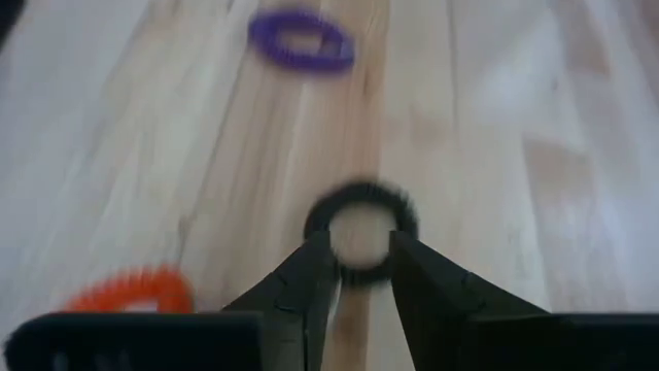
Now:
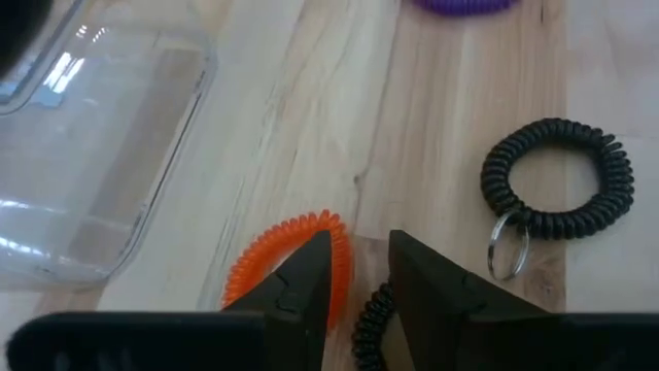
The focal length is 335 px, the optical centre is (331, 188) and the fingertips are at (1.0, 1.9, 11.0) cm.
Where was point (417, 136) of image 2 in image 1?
[249, 183]
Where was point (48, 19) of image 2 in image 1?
out of view
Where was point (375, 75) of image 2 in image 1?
[212, 115]
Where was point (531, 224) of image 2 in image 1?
[343, 279]
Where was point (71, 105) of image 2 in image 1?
out of view
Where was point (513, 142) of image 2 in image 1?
[334, 197]
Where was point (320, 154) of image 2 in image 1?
[142, 194]
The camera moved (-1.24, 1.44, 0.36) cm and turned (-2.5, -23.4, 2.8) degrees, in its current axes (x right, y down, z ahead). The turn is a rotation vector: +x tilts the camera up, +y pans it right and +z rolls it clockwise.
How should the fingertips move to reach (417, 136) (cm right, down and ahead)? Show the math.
Same point in image 1: (249, 183)
Lens distortion: small
Corrected for the turn = (249, 183) rotated by (2.5, 23.4, -2.8) degrees = (387, 169)
Parallax in y = 169 - 136 = 33 px
Pixels from centre = 169 - 188 = -19 px
Depth = (focal length * move down - pixels from centre * move ahead) / parallax = (335 * 1.44 - (-19) * 0.36) / 33 = (482.4 - (-6.84)) / 33 = 489.24 / 33 = 14.8 cm
Right of the camera = (x - centre x) * depth / focal length = (417 - 331) * 14.8 / 335 = 3.8 cm
Down from the camera = (y - centre y) * depth / focal length = (136 - 188) * 14.8 / 335 = -2.3 cm
From the fingertips = (right, down, depth) - fingertips = (3.8, -2.3, 14.8) - (1.0, 1.9, 11.0) = (2.8, -4.2, 3.8) cm
Is that point where the fingertips would close? no
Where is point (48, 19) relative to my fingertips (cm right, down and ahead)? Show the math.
Same point in image 1: out of view, so can't triangulate
Estimated depth ~ 21.9 cm
Right of the camera ~ -18.8 cm
Down from the camera ~ -11.2 cm
From the fingertips = (right, down, depth) - fingertips = (-18.8, -11.2, 21.9) - (1.0, 1.9, 11.0) = (-19.8, -13.1, 10.9) cm
Is that point where the fingertips would close? no
